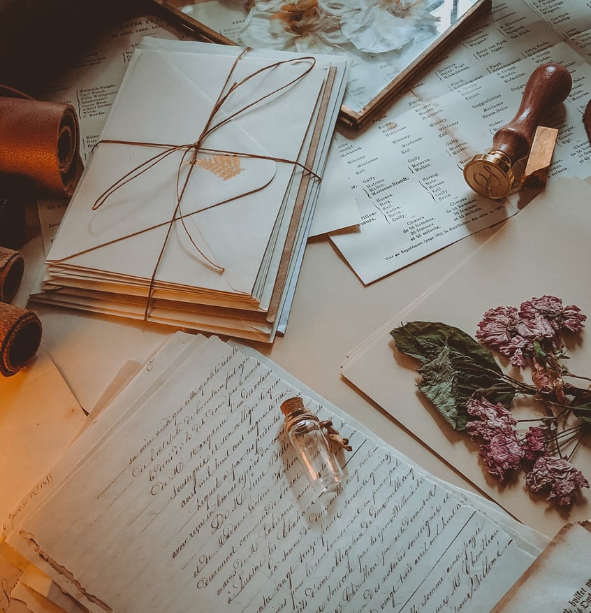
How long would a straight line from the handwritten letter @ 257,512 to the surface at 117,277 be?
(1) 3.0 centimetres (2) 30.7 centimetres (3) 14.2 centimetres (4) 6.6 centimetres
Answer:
3
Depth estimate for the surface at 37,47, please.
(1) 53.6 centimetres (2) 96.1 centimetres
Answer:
1
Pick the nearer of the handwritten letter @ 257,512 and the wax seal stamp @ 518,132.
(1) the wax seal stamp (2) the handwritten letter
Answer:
2
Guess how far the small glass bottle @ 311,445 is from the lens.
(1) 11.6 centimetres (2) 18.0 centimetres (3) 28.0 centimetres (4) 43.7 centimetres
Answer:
4
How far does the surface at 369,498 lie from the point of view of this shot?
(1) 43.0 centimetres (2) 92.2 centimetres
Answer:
1
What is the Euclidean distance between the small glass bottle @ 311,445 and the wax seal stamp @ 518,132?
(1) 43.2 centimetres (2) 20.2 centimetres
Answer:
2
